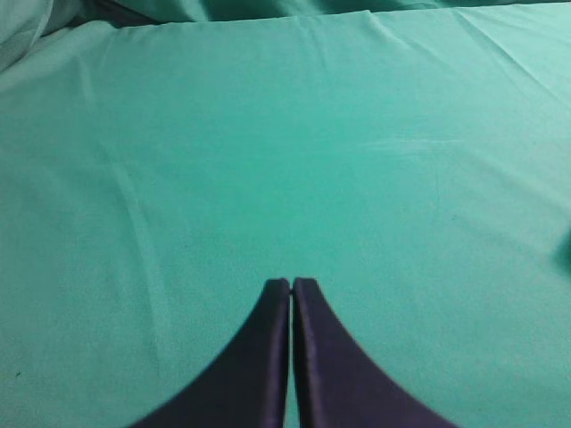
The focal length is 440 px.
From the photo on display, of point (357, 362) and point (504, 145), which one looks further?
point (504, 145)

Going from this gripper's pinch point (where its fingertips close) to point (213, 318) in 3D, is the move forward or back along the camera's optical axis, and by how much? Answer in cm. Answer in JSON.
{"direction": "forward", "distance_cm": 14.9}

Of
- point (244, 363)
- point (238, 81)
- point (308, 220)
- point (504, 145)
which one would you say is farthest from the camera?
point (238, 81)

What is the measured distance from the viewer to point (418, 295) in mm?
274

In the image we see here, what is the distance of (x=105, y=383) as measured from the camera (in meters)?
0.245

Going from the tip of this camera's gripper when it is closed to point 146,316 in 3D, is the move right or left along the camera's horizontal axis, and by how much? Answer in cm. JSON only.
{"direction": "left", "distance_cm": 8.8}

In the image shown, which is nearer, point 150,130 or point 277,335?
point 277,335

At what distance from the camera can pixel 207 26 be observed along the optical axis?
574 millimetres

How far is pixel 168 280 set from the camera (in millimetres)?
291

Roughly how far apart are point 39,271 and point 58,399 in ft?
0.314

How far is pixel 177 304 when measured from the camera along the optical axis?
27.8 centimetres

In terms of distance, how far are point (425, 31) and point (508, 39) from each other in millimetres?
98

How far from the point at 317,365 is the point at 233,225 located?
25.1cm

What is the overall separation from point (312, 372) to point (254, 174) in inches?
11.62

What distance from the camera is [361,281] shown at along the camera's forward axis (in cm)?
28.4

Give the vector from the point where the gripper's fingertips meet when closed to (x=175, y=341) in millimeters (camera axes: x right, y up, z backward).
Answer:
(-67, -52, -140)

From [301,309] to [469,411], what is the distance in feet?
0.573

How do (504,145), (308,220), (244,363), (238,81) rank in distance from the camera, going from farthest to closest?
(238,81) → (504,145) → (308,220) → (244,363)

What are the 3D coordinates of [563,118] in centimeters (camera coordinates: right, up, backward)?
(25.9, 7.6, -41.3)

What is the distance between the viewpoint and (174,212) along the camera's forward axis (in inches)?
13.21

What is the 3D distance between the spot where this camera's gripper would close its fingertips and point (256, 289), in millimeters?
164

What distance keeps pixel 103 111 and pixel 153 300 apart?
23.9cm

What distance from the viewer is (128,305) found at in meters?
0.279

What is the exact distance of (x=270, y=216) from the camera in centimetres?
32.9

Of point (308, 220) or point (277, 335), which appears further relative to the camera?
point (308, 220)

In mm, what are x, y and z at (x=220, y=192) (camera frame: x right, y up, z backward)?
(-52, 6, -350)

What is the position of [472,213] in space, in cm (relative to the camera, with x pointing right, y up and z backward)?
(13.8, -1.0, -32.6)
